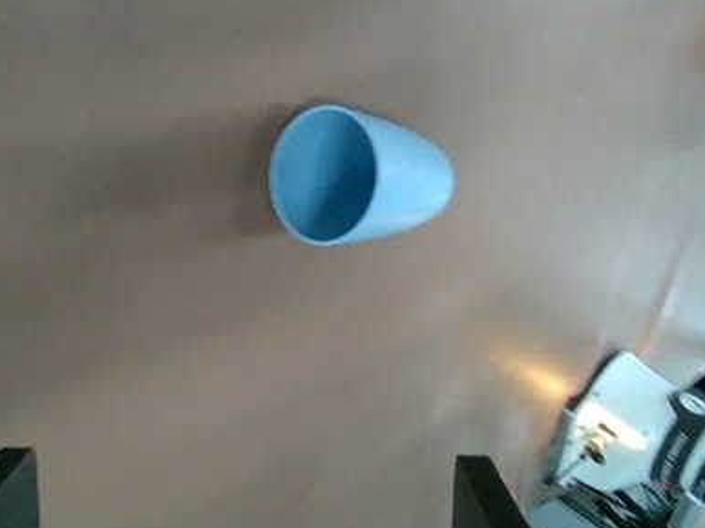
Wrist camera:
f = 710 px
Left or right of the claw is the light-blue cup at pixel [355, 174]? right
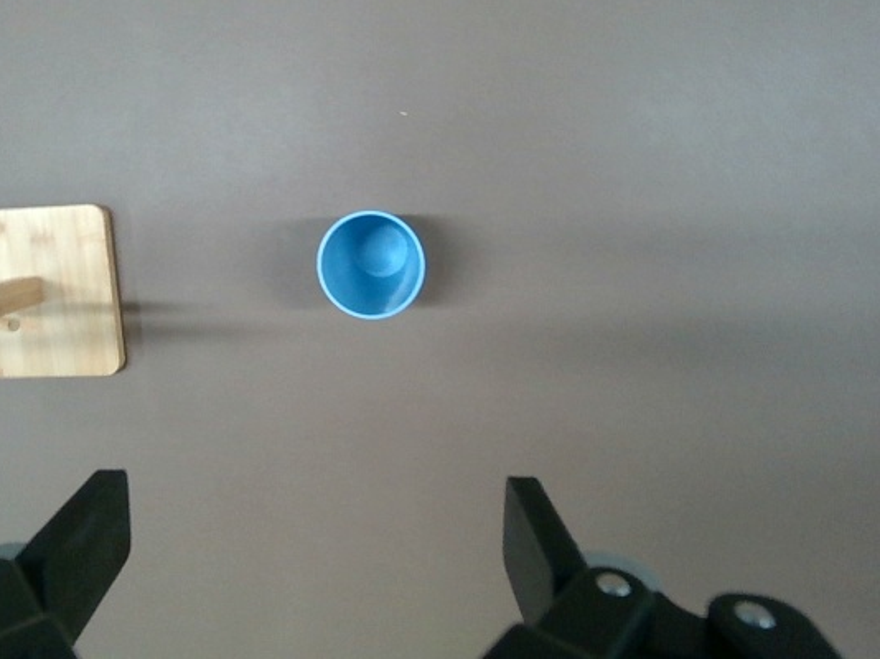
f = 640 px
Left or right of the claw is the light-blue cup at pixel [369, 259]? right
